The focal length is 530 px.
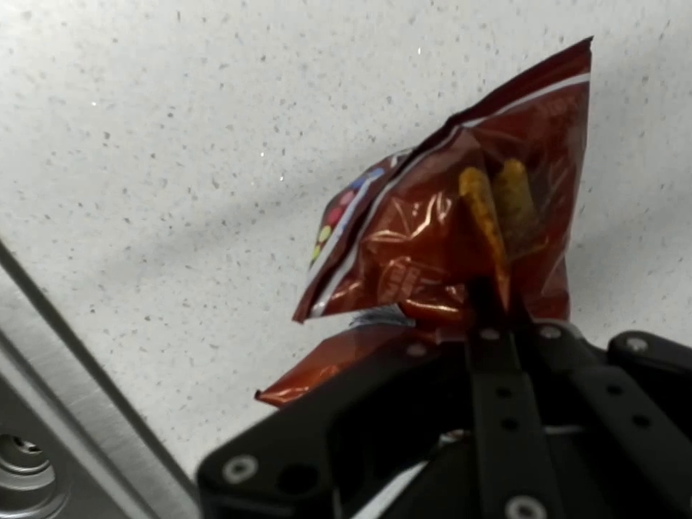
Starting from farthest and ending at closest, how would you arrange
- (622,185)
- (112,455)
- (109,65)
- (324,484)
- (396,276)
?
1. (112,455)
2. (622,185)
3. (109,65)
4. (396,276)
5. (324,484)

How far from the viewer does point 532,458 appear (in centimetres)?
7.6

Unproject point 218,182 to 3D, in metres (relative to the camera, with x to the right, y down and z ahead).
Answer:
(-0.063, -0.038, 0.268)

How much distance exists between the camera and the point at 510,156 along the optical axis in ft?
0.457

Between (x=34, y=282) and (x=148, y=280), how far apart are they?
2.16 inches

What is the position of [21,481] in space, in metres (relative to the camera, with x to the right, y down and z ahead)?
(-0.303, 0.209, 0.528)

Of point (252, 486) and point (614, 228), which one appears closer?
point (252, 486)

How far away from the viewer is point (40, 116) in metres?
0.254

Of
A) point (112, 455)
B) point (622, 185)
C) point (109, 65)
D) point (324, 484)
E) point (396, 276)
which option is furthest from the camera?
point (112, 455)

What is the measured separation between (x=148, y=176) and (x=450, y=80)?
0.154 meters

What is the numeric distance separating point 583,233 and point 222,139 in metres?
0.198

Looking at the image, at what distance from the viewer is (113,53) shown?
0.245m

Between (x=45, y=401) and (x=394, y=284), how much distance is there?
0.254m

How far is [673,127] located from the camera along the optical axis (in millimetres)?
264

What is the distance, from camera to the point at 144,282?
11.24 inches

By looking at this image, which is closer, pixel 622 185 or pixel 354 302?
pixel 354 302

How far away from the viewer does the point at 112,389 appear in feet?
1.010

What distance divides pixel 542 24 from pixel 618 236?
12.3 cm

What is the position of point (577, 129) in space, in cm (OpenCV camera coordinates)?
(6.3, -3.5, 13.8)

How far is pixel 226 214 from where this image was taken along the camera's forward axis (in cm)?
27.4

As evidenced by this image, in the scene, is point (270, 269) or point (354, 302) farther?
point (270, 269)

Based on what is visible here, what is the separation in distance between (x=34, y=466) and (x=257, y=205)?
16.67 inches

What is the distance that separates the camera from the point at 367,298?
148 millimetres
